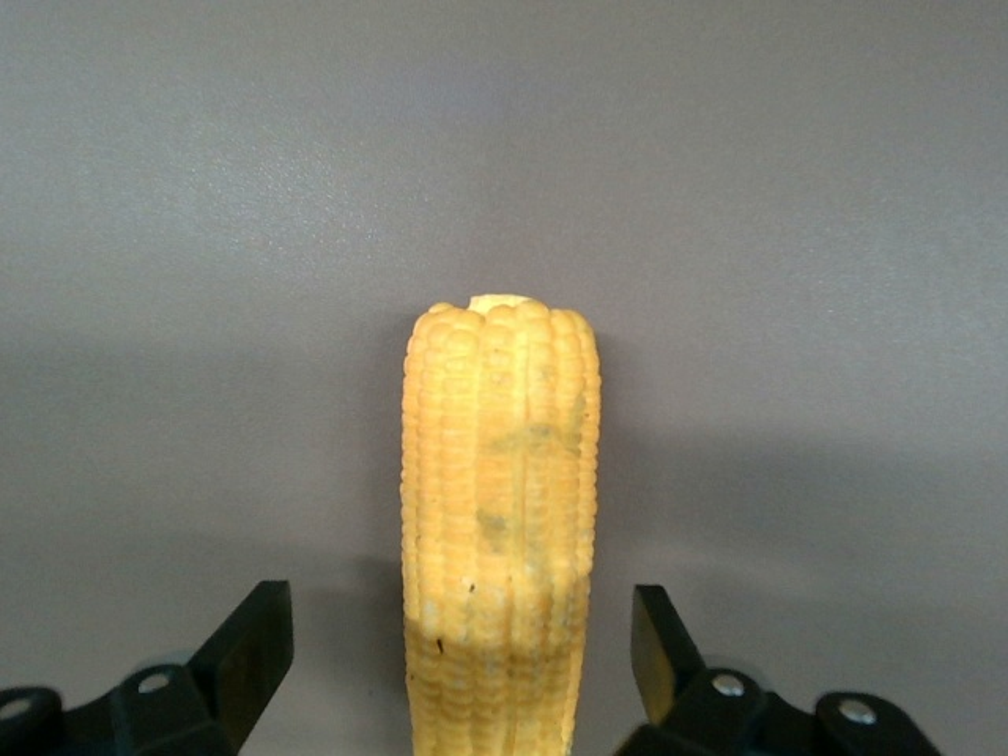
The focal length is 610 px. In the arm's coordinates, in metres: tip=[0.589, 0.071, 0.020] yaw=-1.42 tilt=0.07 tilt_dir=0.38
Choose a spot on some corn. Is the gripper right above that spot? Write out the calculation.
Corn: at (501, 504)
Spot straight below the gripper: (468, 602)
Offset right in the picture ≈ 0.010 m
Offset up in the picture ≈ 0.033 m
Picture right, in the arm's axes = (cos(yaw), sin(yaw)) = (cos(-1.42), sin(-1.42)) = (0.150, -0.989)
Picture up, in the arm's axes = (-sin(yaw), cos(yaw)) = (0.989, 0.150)
Move = offset right * picture right + offset up * picture up = 0.010 * (0.150, -0.989) + 0.033 * (0.989, 0.150) = (0.034, -0.005) m
Goal = tip + move = (0.589, 0.071) + (0.034, -0.005) = (0.623, 0.066) m
Length of the move = sqrt(0.034^2 + (-0.005)^2) = 0.034 m
Lined up (within 0.02 m)? 0.034 >= 0.02, so no
